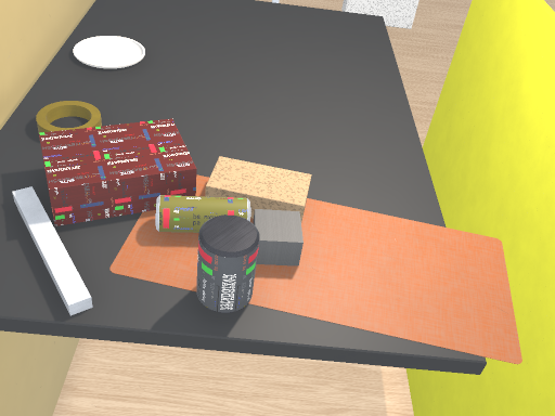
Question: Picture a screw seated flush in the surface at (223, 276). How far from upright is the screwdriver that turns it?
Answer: 90°.

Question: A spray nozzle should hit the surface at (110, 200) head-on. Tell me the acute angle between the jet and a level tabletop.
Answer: 0°.

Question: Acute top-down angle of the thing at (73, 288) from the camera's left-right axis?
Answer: 56°.

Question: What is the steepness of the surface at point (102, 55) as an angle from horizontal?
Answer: 0°.

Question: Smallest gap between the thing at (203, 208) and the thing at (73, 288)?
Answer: 12.3 cm.

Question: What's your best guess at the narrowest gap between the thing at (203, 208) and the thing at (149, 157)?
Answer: 1.3 cm.

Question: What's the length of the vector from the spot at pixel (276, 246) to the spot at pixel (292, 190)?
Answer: 12.0 cm.

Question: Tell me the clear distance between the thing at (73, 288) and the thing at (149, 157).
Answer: 0.6 cm.

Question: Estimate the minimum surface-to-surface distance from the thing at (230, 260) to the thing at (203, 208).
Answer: 6.3 cm.

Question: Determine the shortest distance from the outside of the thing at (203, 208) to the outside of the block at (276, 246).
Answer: 0.5 cm.

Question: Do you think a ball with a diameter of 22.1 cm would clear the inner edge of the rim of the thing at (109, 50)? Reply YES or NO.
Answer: NO.

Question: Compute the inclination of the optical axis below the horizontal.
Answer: 40°.

